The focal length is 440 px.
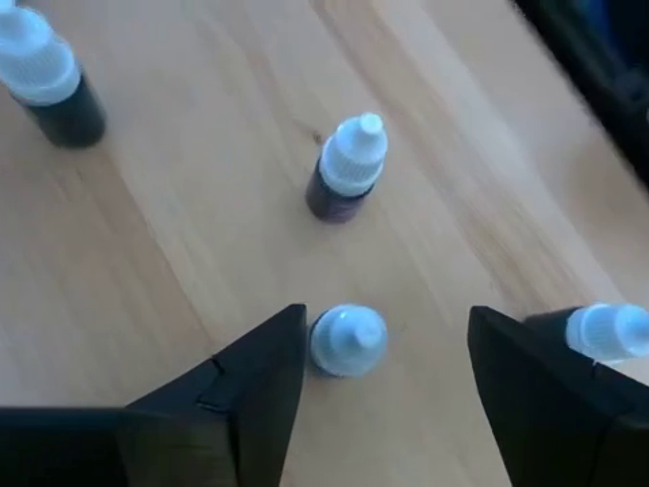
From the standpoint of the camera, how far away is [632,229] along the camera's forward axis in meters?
0.18

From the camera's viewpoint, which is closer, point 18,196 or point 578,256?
point 18,196

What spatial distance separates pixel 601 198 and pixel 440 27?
100 mm

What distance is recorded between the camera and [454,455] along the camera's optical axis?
13.7 cm

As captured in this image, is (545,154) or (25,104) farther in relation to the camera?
(545,154)

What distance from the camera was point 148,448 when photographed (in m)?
0.04

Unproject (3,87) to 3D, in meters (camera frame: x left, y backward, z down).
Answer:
(0.102, -0.143, -0.050)

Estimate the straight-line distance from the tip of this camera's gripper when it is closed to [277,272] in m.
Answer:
0.05

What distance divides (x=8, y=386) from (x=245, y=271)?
0.07 metres

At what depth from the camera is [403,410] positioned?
0.453ft

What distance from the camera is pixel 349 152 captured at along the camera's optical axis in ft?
0.37

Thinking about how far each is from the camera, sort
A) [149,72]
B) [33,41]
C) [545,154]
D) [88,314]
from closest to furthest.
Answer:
1. [33,41]
2. [88,314]
3. [149,72]
4. [545,154]

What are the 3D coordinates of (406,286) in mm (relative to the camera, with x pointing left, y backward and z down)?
(-28, -150, 15)

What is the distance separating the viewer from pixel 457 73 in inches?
7.16

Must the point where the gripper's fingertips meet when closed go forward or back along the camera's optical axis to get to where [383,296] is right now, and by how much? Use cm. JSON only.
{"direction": "forward", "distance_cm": 3.9}

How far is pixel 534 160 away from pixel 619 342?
8.8 centimetres

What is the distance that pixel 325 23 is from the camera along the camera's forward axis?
0.575 feet

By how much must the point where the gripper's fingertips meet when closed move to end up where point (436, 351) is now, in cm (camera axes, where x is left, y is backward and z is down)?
(-2.2, -3.7, 1.6)

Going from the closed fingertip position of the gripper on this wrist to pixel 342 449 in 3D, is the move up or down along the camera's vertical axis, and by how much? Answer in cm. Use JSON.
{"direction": "down", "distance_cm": 4.2}

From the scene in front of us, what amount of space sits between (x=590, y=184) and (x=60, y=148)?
0.655ft

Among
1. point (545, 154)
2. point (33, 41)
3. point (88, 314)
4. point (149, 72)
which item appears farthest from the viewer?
point (545, 154)

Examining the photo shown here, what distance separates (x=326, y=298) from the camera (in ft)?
0.47

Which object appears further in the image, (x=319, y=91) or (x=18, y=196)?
(x=319, y=91)

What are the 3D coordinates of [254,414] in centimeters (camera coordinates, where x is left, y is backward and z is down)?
(1.1, -6.7, 2.6)

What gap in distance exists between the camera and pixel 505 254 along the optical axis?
0.530 ft

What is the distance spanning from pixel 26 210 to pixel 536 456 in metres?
0.15

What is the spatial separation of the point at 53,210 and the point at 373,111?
4.47 inches
